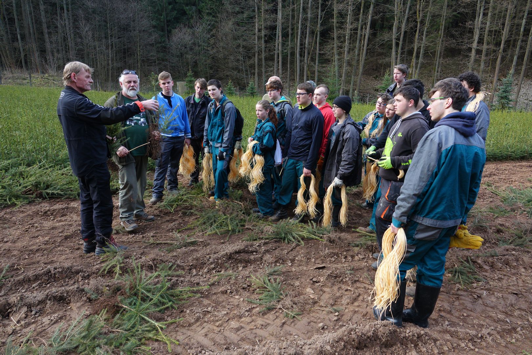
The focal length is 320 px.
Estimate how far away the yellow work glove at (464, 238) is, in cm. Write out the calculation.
Edge pixels: (450, 239), (483, 239)
Actual span ≈ 28.4 cm
Span in the image = 483 - 450 = 33 px
Distance = focal length × actual span / span in the image = 320 × 28.4 / 33 = 275.4 cm
